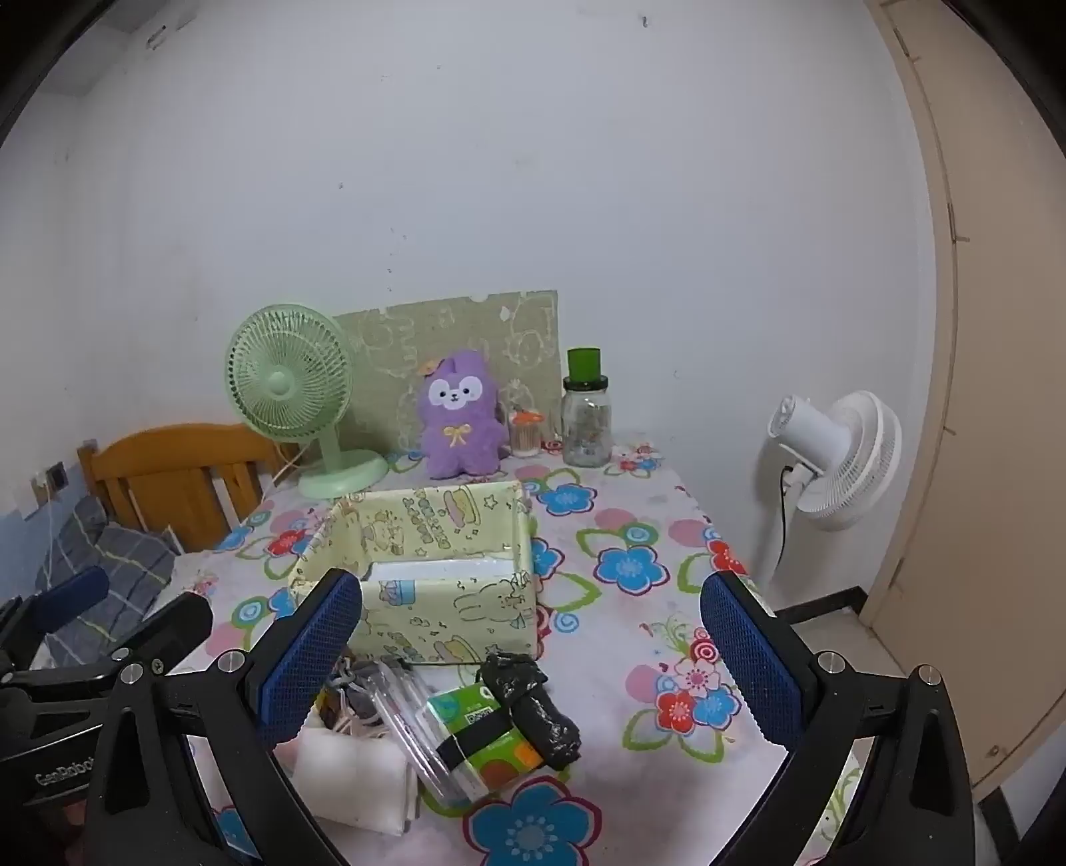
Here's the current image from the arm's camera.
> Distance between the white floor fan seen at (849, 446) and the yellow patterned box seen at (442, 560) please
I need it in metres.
It's about 0.714 m.
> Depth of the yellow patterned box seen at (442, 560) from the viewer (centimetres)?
43.3 cm.
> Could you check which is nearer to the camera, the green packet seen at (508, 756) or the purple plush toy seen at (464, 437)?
The green packet, it seems.
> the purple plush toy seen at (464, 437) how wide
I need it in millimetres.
It's about 125 mm across.
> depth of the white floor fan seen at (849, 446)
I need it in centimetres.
The white floor fan seen at (849, 446) sits about 58.7 cm away.
